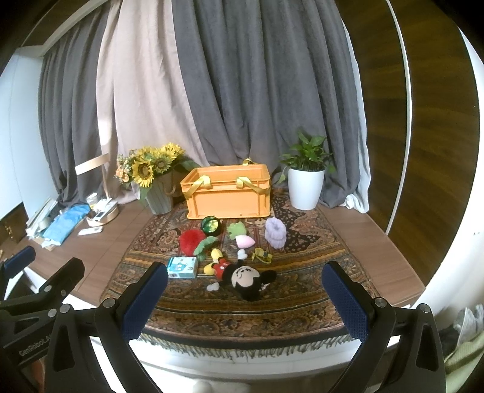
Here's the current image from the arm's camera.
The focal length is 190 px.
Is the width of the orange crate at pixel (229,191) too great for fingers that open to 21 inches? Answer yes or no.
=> no
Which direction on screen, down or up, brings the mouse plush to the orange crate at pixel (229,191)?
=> up
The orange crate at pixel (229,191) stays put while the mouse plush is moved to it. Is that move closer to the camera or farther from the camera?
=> farther
